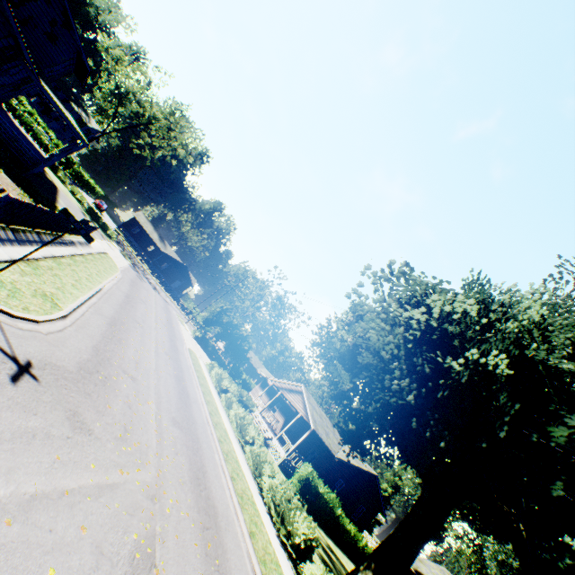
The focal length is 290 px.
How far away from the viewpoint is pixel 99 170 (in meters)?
77.8

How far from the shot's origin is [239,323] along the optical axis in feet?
146

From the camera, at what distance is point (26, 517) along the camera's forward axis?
12.8 feet

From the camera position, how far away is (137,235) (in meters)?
65.8

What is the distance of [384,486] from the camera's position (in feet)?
204

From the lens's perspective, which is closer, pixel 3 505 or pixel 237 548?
pixel 3 505

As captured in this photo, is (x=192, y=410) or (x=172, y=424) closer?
(x=172, y=424)

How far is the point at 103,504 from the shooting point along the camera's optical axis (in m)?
5.22

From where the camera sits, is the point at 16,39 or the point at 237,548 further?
the point at 16,39

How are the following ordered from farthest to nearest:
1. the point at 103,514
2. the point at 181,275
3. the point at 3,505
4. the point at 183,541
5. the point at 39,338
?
1. the point at 181,275
2. the point at 39,338
3. the point at 183,541
4. the point at 103,514
5. the point at 3,505

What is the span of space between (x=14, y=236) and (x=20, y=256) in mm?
1393

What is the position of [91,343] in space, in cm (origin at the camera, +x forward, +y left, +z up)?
(964, 658, -188)

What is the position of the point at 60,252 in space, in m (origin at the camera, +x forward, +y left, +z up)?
(13.49, 10.65, 1.67)

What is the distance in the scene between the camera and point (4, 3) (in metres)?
12.0

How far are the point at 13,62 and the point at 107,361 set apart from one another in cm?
1963

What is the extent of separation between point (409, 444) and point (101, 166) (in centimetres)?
9203

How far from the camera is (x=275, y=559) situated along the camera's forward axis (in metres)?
10.1

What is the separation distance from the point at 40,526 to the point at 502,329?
1512cm

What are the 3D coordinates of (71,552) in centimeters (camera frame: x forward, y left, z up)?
(410, 308, -377)

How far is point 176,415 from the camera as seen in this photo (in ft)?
39.3

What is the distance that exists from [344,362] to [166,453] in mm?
13635

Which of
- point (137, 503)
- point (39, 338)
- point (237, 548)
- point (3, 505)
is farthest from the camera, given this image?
point (237, 548)

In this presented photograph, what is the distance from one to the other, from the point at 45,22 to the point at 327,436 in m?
39.9
